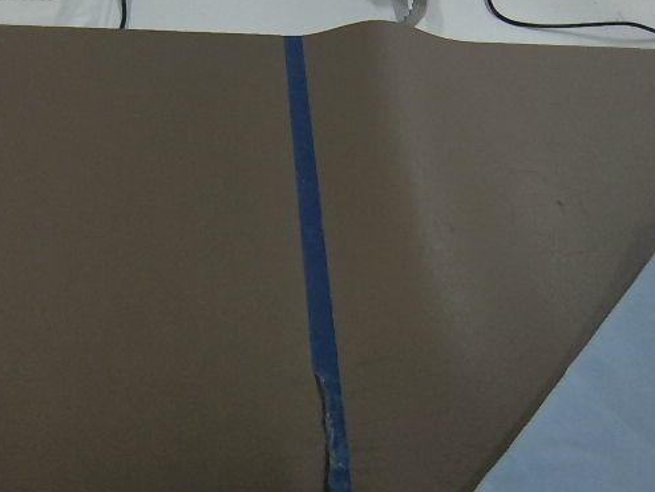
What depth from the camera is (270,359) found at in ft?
0.770

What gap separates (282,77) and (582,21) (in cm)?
38.2

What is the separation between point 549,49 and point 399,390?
0.236 meters

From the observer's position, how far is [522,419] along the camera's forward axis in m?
0.236

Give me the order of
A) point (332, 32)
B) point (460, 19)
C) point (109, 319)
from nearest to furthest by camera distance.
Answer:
point (109, 319) → point (332, 32) → point (460, 19)

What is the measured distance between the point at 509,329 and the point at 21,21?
43.3 centimetres

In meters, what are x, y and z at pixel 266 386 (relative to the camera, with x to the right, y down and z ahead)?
(-0.023, 0.052, 0.229)

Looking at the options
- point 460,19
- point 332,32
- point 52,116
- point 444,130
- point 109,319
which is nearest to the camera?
point 109,319

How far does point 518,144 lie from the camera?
12.53 inches

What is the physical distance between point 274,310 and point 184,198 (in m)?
0.068

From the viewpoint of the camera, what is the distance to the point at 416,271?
266 millimetres

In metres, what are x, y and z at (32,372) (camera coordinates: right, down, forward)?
(-0.107, 0.046, 0.219)

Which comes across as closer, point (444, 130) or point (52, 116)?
point (52, 116)

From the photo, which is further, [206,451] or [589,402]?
[589,402]

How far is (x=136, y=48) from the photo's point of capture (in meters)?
0.321

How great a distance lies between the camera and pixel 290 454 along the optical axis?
21.6 centimetres

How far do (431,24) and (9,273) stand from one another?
427 millimetres

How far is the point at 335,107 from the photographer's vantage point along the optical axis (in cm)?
31.5

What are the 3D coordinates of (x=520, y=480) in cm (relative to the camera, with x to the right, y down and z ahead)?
(6.8, 8.3, 22.1)

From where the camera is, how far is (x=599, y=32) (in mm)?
573

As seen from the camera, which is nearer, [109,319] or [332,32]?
[109,319]

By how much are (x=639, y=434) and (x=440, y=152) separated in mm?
150

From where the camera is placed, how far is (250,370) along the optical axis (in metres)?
0.231
